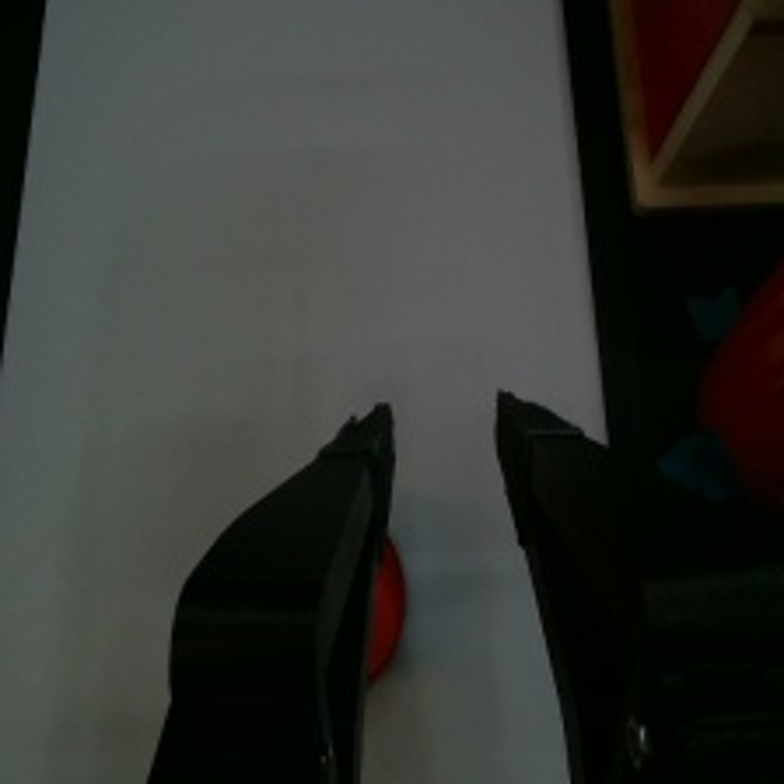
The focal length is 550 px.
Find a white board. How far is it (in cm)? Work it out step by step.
Location: (285, 229)
Edge pixels: (5, 360), (596, 360)
Size in pixels = 596 - 5 = 591 px
True size: about 24.7 cm
Distance = focal length * true size / size in pixels = 550 * 24.7 / 591 = 23.0 cm
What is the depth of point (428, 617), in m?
0.208
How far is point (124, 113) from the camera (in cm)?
24.7
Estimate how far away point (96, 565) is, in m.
0.211
